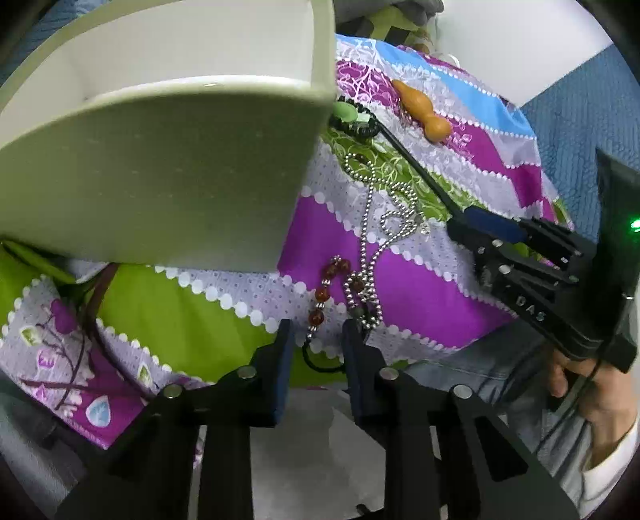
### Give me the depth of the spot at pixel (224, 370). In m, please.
About 0.112 meters

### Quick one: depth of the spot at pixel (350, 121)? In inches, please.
About 6.3 inches

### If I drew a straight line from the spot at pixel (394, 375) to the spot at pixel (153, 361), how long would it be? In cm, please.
About 11.9 centimeters

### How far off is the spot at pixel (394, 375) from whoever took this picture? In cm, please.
About 7.5 centimeters

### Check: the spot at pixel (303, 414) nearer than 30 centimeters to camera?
No

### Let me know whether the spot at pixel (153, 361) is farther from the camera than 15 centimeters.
No

